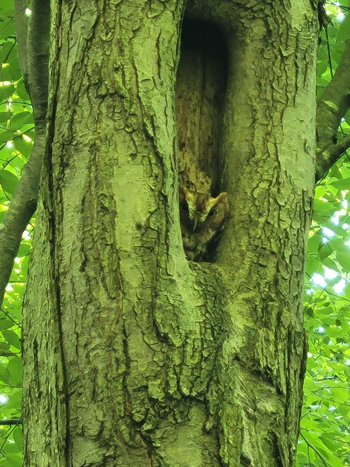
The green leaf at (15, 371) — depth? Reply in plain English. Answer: The camera is 155.7 cm from the green leaf at (15, 371).
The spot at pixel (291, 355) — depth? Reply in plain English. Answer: The camera is 106.1 cm from the spot at pixel (291, 355).
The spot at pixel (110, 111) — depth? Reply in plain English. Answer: The camera is 103.8 cm from the spot at pixel (110, 111).
